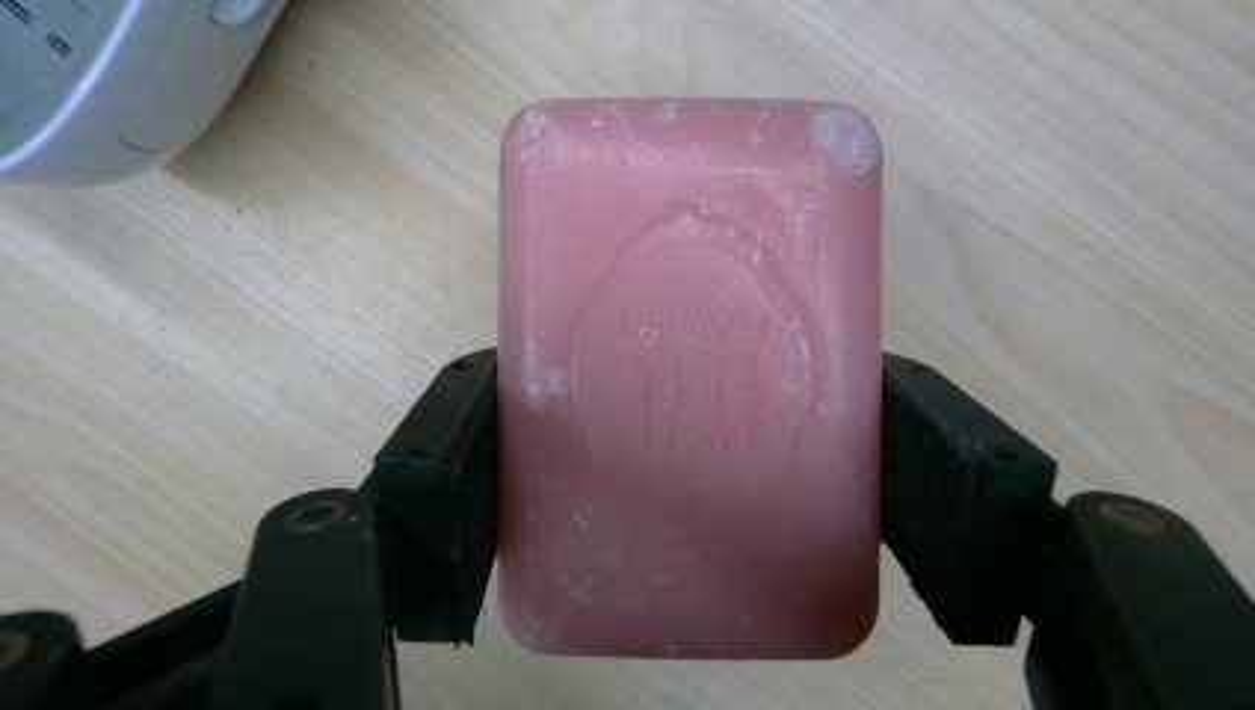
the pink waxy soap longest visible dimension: 72 mm
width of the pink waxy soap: 50 mm
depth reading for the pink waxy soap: 81 mm
